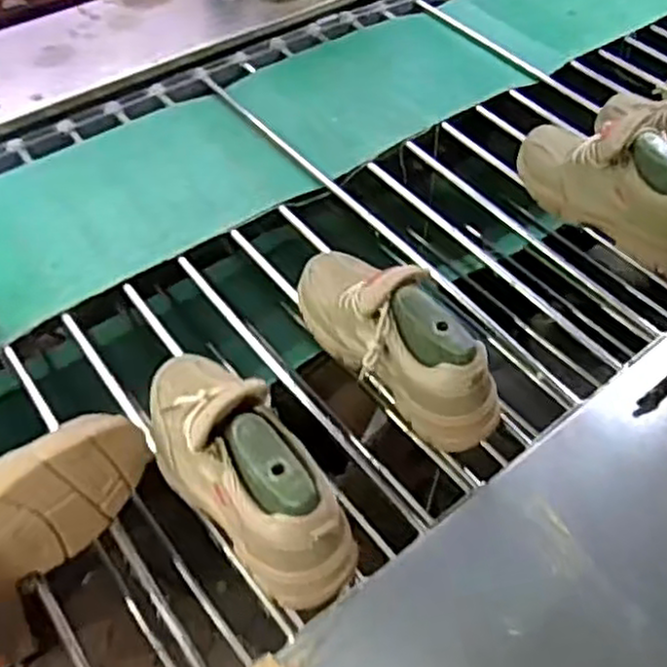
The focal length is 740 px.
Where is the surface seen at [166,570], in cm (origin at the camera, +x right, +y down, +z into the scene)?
(-22.8, 33.2, 110.1)

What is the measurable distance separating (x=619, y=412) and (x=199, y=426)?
1.297 feet

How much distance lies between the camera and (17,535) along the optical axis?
66.0 cm

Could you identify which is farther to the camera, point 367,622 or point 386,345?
point 386,345

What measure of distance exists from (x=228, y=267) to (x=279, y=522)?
926mm

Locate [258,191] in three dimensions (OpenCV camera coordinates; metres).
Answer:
(-0.097, -0.194, 1.040)

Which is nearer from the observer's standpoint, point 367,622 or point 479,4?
point 367,622

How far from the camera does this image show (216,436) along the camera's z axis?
0.633m

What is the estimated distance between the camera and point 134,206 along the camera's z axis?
1.054 m

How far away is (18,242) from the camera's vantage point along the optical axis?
40.17 inches

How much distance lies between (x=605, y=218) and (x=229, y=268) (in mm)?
779

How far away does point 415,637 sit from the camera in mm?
580

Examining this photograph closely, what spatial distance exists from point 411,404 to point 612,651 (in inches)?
11.28

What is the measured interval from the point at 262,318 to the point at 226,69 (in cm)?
42.3

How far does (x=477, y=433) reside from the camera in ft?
2.383

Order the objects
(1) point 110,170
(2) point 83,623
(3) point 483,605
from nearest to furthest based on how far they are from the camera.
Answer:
(3) point 483,605 < (1) point 110,170 < (2) point 83,623

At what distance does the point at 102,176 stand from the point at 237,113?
22.2cm

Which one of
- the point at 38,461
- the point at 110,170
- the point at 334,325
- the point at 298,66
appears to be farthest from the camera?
the point at 298,66

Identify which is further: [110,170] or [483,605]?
[110,170]

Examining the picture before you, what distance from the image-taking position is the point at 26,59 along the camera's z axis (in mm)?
1253

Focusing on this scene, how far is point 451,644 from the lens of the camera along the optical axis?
22.61 inches

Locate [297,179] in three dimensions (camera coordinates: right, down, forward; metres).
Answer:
(-0.045, -0.213, 1.047)

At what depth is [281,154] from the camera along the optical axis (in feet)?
3.598
